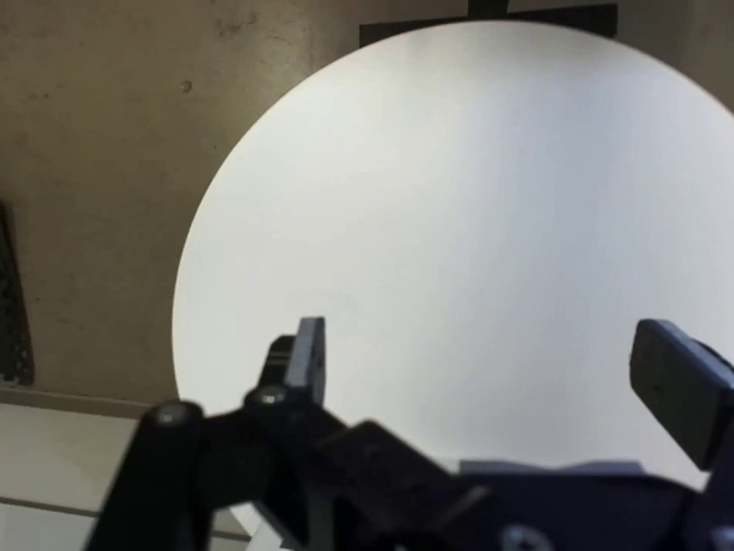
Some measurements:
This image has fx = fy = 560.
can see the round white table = Y
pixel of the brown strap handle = not in this picture
